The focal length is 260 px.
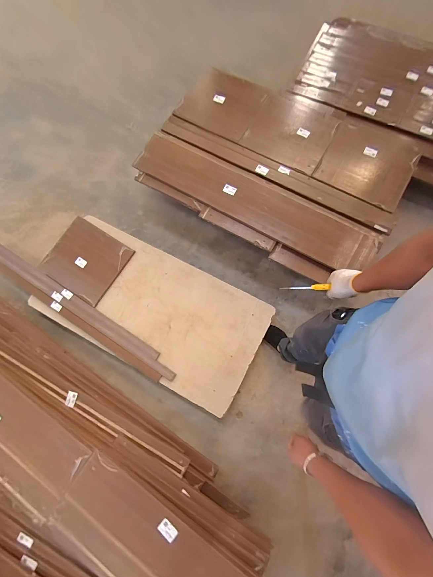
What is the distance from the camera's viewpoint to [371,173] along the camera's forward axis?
1243 millimetres

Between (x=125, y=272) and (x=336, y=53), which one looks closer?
(x=125, y=272)

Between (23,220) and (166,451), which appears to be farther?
(23,220)

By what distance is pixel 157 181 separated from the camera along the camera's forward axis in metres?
1.278

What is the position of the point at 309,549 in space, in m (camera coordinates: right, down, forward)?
(0.427, 1.194, 1.177)

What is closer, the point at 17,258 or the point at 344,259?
the point at 344,259

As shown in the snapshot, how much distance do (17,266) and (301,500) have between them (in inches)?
73.40

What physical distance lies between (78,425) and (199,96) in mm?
1742

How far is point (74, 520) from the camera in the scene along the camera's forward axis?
33.83 inches

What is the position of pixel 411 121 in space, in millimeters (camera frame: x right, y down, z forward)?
(1091, -935, 1444)

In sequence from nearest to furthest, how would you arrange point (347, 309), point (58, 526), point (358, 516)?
point (358, 516)
point (347, 309)
point (58, 526)

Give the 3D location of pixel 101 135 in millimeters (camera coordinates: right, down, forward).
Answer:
(-718, -955, 1605)

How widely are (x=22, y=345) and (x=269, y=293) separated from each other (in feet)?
4.037

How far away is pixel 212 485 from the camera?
1.037m

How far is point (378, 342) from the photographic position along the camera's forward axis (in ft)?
1.151

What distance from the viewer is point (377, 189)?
3.982 ft

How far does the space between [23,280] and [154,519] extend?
126.0cm

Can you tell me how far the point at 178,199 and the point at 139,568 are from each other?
141.6cm

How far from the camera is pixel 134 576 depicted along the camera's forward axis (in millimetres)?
819

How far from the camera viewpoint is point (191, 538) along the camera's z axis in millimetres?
841

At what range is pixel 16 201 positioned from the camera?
1.576m

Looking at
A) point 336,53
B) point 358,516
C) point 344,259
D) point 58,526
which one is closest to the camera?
point 358,516

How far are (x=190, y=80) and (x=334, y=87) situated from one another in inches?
33.26
